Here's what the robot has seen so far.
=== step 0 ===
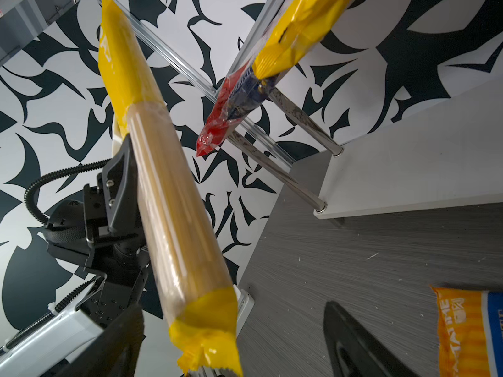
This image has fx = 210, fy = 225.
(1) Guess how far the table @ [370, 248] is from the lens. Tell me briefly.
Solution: About 42.8 cm from the camera.
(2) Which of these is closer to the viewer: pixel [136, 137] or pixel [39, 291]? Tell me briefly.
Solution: The closer one is pixel [136, 137].
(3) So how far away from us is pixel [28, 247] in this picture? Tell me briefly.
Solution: 52.8 cm.
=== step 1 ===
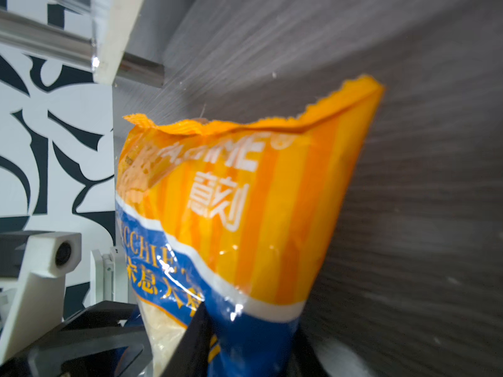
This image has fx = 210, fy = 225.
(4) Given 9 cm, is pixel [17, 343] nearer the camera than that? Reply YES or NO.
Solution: NO
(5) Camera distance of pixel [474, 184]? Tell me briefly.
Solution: The camera is 6.1 cm from pixel [474, 184].
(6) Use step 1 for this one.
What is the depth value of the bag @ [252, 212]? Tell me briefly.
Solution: Maybe 6.4 cm.
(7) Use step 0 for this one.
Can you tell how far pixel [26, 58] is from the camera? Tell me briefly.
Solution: Maybe 57.3 cm.
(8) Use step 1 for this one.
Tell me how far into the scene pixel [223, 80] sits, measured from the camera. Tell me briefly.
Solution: Maybe 15.3 cm.
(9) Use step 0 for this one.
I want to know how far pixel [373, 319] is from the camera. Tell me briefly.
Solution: I'd say 35.8 cm.
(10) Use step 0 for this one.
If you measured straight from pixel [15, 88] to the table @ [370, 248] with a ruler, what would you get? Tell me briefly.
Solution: Estimated: 98.9 cm.
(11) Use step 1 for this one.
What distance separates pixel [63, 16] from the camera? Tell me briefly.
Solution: Looks like 49.3 cm.
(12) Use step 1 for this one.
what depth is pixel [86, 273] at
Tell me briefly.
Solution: Maybe 52.5 cm.
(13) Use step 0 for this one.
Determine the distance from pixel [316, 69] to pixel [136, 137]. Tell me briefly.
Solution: 57.7 cm or so.
